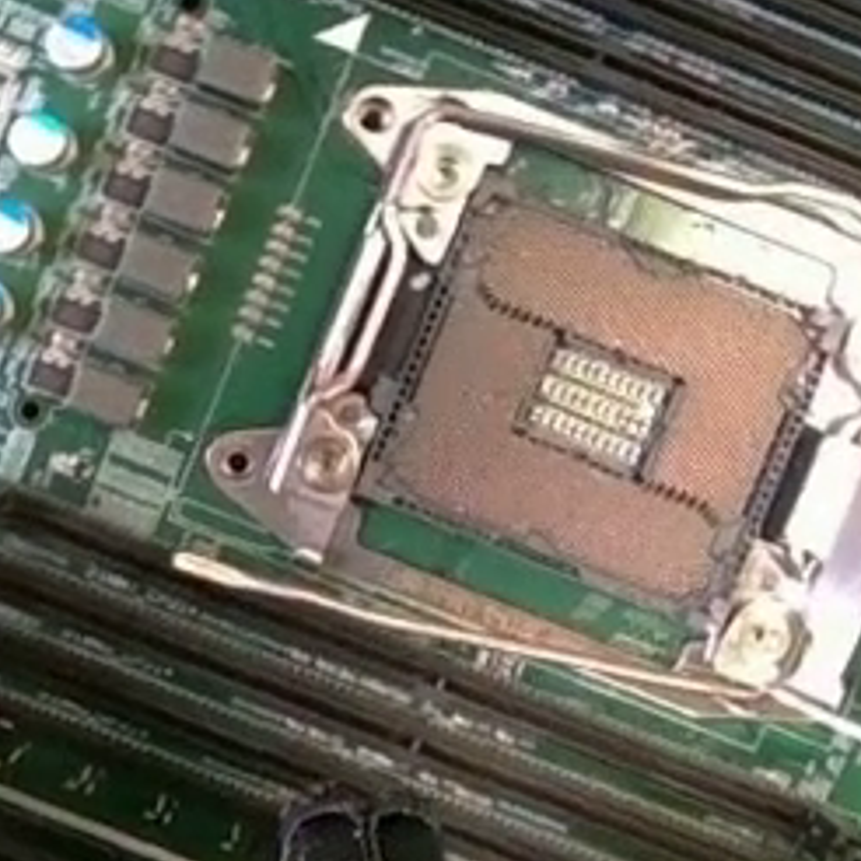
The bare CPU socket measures 2 inches across.
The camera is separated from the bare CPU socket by 8 inches.
